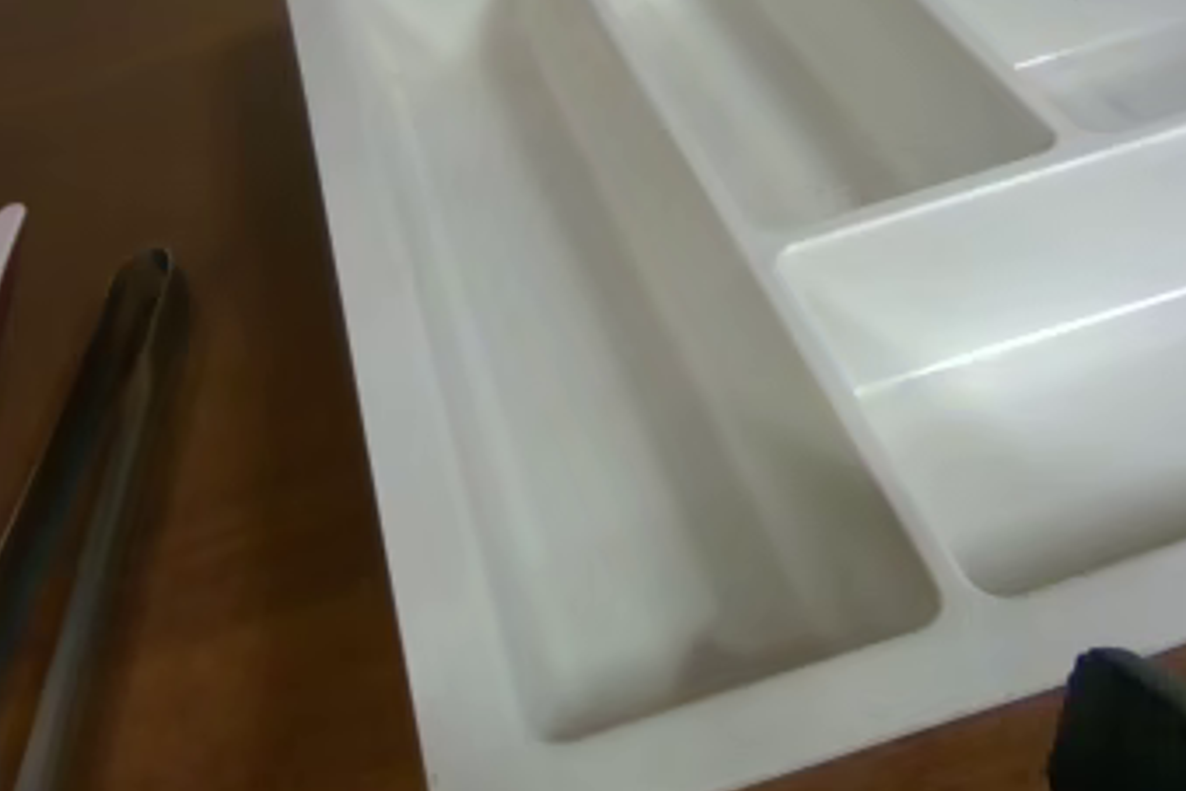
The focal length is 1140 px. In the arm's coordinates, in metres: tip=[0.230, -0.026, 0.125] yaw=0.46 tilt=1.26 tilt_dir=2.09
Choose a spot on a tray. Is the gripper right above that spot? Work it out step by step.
Tray: at (627, 488)
Where the gripper would land: below the image
Error right in the image: about 0.000 m
Error up in the image: about 0.122 m
Image right, in the arm's axes = (cos(yaw), sin(yaw)) = (cos(0.46), sin(0.46)) = (0.896, 0.444)
Image up, in the arm's axes = (-sin(yaw), cos(yaw)) = (-0.444, 0.896)
Move = error right * image right + error up * image up = 0.000 * (0.896, 0.444) + 0.122 * (-0.444, 0.896) = (-0.054, 0.109) m
Target = tip + move = (0.230, -0.026) + (-0.054, 0.109) = (0.176, 0.083) m
Length of the move = sqrt((-0.054)^2 + 0.109^2) = 0.122 m
Lined up (within 0.02 m)? 0.122 >= 0.02, so no
